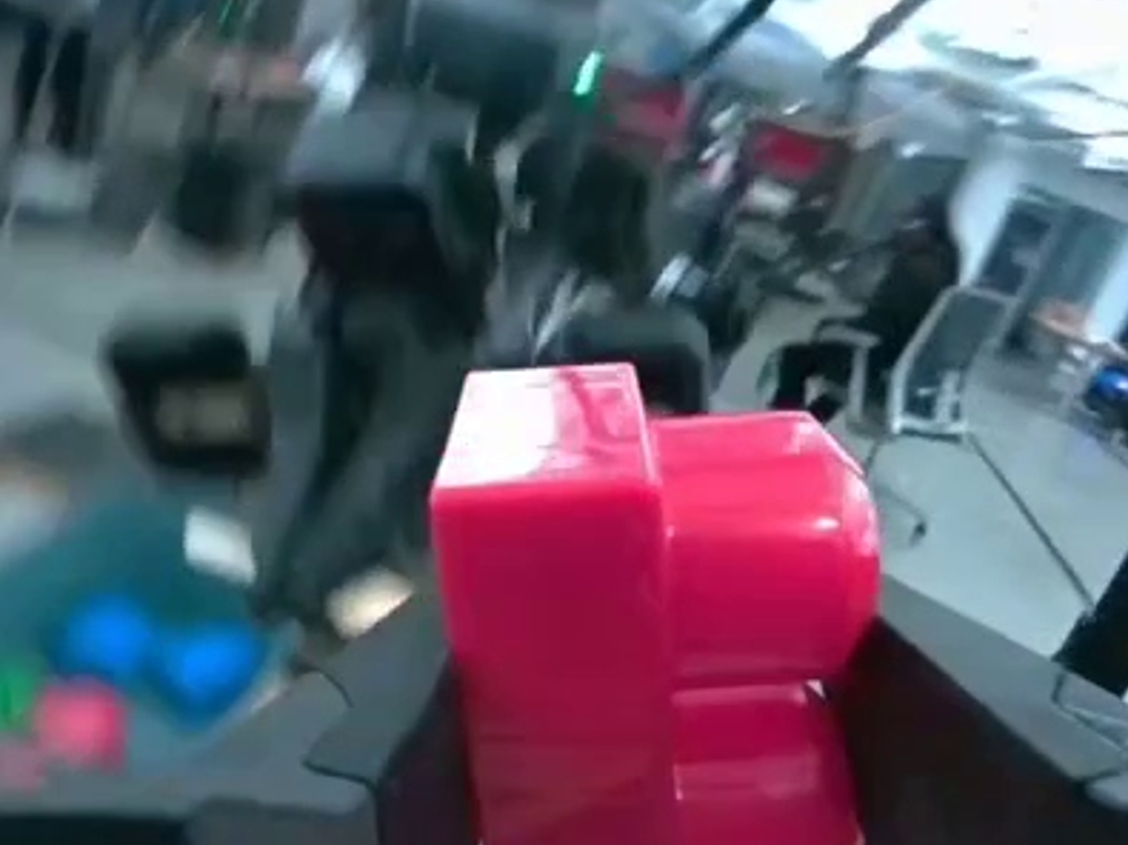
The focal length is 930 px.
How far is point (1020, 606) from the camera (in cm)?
360.0
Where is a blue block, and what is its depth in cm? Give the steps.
Pixel: (109, 635)
Opposite edges: (67, 622), (146, 662)
Size in the image = sqrt((146 - 67)^2 + (662 - 622)^2) = 89 px
Real size: about 6.5 cm
Depth = focal length * real size / size in the image = 930 * 6.5 / 89 = 67.9 cm
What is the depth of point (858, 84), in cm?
401.9
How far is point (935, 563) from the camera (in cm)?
371.3
